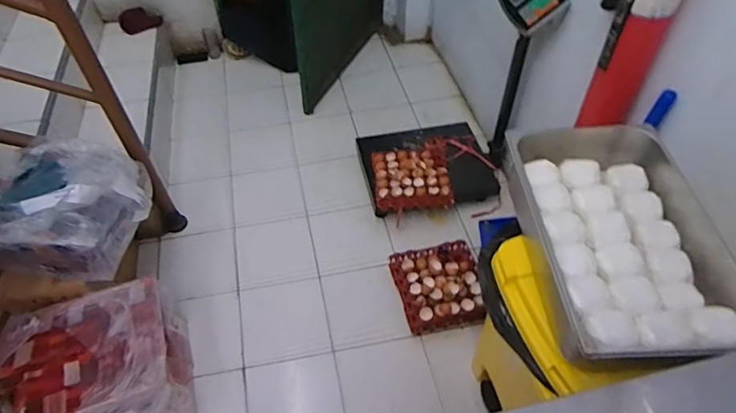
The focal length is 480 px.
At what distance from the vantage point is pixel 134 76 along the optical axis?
2.178m

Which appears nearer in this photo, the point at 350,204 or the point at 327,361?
the point at 327,361

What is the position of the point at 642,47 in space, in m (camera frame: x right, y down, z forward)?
(0.626, -0.363, 1.157)

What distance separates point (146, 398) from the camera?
48.65 inches

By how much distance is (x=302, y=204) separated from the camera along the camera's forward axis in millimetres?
2045

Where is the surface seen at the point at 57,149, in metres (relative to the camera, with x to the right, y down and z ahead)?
(-0.957, -0.176, 1.430)

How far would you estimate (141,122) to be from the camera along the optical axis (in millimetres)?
1923

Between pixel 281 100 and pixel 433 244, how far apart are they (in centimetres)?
122.1

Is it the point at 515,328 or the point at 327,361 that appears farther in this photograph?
the point at 327,361

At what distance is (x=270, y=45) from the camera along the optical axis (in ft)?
8.812

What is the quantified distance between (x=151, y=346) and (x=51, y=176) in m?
0.620

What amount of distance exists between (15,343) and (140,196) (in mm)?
553

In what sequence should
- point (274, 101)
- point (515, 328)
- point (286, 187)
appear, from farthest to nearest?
point (274, 101) > point (286, 187) > point (515, 328)

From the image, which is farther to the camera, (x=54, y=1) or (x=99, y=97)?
(x=99, y=97)

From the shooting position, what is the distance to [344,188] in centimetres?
205.2

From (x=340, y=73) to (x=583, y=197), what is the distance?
76.06 inches

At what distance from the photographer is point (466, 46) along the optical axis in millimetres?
2302

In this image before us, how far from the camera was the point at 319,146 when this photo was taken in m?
2.249

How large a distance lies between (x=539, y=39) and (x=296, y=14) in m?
0.992

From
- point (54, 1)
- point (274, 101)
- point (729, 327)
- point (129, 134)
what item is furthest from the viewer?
point (274, 101)

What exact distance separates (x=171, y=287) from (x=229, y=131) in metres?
0.943

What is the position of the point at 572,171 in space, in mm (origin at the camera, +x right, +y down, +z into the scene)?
(426, -73, 1036)

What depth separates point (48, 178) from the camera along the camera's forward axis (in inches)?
55.51
